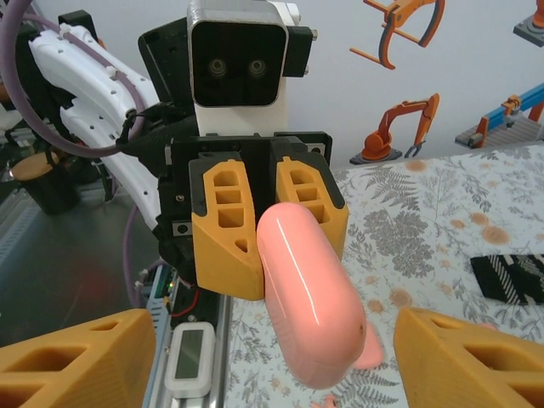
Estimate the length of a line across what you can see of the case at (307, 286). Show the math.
Actual size ≈ 6.0 cm
Edge pixels: (279, 203), (340, 380)
Size in the image = √((340 − 279)² + (380 − 203)²) = 187 px
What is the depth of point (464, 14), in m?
0.605
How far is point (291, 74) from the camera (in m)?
0.167
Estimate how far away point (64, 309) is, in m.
0.552
